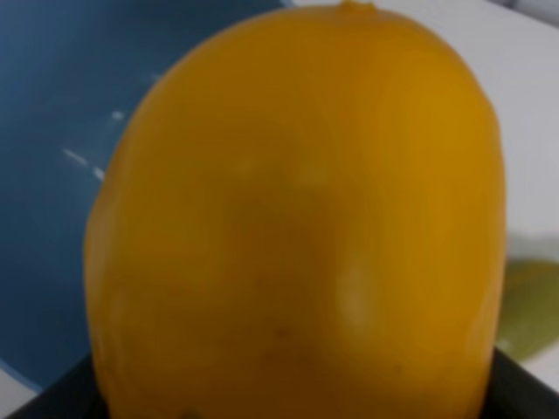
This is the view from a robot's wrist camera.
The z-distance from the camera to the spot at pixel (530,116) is 30.8 centimeters.
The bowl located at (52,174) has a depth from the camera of 30.9 centimeters.
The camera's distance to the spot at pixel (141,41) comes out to 29.2 centimeters.
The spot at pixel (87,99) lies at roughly 30.6 centimeters from the camera.
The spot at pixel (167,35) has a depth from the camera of 28.6 centimeters.
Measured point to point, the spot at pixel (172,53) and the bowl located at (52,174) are 10.0 centimeters apart.
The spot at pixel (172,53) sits 29.0 centimeters from the camera.
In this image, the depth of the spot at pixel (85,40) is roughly 29.3 centimeters.
